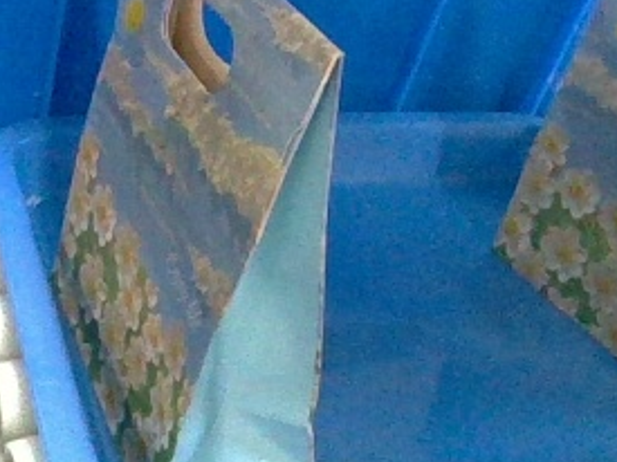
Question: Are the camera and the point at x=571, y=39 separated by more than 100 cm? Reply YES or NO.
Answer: NO

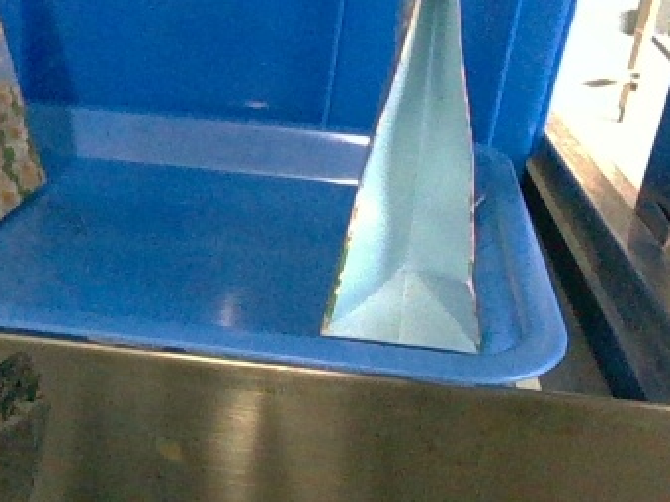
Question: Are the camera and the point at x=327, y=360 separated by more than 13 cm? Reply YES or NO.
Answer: YES

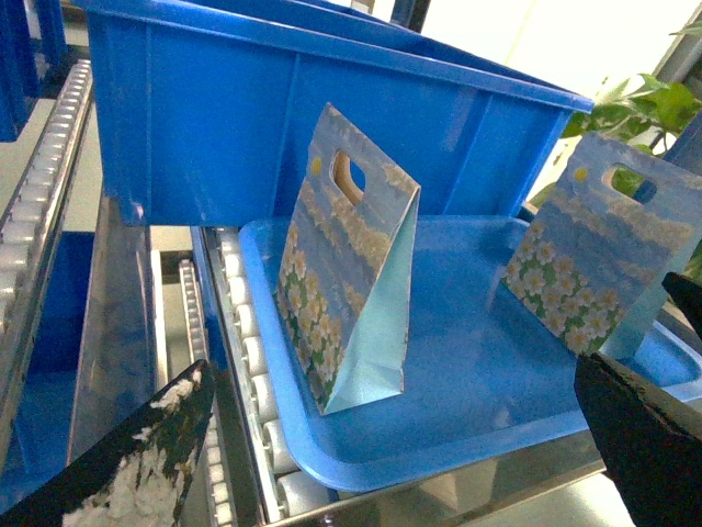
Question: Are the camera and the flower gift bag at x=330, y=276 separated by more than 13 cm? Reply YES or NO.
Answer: YES

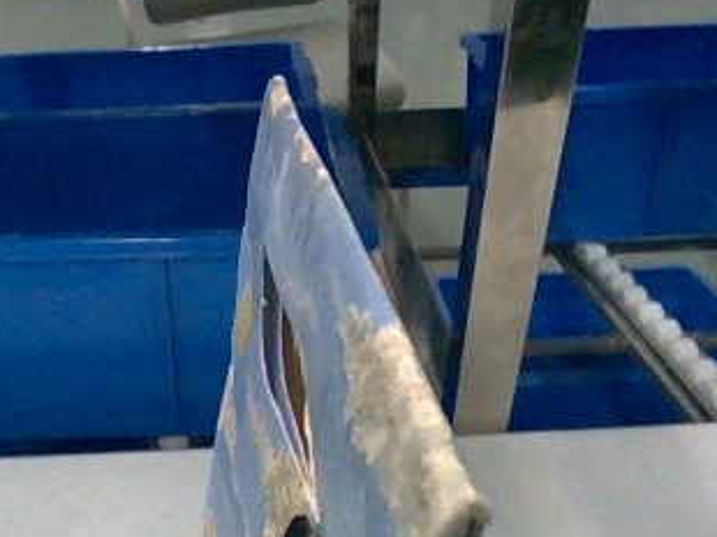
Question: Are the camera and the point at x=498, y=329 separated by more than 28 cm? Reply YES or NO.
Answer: YES

